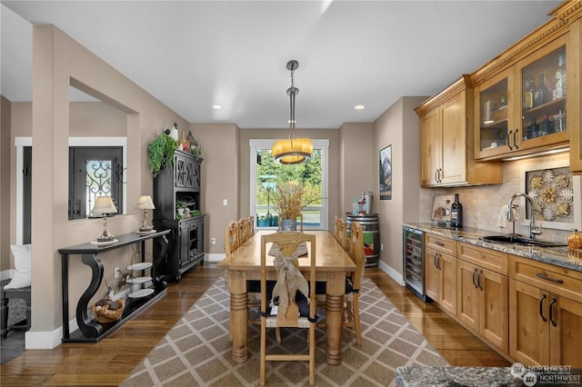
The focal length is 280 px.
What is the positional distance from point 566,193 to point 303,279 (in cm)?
222

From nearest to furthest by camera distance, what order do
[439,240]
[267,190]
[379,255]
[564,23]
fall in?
[564,23] < [439,240] < [379,255] < [267,190]

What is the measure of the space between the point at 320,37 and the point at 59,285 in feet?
10.3

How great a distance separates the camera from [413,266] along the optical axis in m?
3.66

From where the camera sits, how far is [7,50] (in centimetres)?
294

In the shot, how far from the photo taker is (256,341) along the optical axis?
2465 mm

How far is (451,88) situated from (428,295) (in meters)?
2.39

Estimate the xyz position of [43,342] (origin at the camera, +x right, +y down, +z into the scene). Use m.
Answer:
(-2.05, 1.24, 2.31)

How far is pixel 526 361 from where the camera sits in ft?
6.26

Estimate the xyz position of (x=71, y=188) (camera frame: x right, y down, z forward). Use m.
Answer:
(-3.40, -0.08, 4.32)

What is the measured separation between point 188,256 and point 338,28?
377 cm

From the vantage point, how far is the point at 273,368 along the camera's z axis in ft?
6.80

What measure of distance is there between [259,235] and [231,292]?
142 centimetres

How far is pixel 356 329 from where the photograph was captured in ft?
7.91

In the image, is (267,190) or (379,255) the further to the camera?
(267,190)

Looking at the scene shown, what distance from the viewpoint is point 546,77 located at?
2109 millimetres

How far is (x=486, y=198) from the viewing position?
10.3 feet

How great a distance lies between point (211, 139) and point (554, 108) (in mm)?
4938

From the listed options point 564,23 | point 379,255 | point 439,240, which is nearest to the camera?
point 564,23

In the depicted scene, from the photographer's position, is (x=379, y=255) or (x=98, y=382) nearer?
(x=98, y=382)

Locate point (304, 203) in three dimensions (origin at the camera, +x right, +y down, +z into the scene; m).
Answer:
(0.27, 0.19, 5.68)

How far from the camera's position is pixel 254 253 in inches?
97.8
